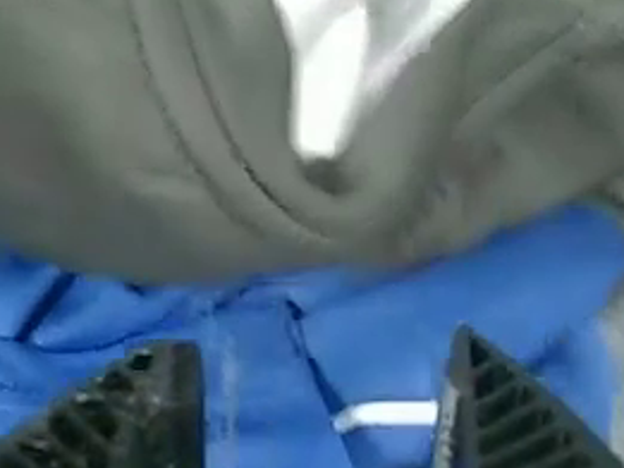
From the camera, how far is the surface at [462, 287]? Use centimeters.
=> 24.7 centimeters or so.
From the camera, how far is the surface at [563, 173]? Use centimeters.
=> 22.6 centimeters or so.
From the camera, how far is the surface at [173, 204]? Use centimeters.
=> 17.7 centimeters or so.
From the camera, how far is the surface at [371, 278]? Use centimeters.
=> 24.3 centimeters or so.
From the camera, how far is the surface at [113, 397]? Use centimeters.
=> 12.1 centimeters or so.
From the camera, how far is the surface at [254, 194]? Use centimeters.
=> 17.6 centimeters or so.
